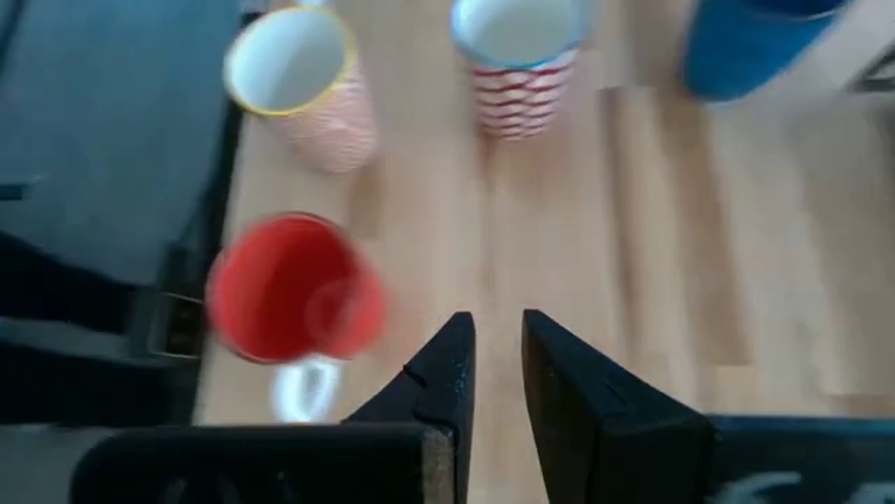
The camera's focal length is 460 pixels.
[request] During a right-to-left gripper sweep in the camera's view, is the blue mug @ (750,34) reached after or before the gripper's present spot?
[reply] before
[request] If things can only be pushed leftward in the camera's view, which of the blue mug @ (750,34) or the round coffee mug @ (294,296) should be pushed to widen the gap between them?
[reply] the round coffee mug
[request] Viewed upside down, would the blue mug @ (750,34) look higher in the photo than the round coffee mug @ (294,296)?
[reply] no
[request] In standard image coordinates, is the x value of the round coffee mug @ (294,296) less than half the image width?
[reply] yes
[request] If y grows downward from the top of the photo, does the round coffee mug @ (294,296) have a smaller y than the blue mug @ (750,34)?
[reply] no
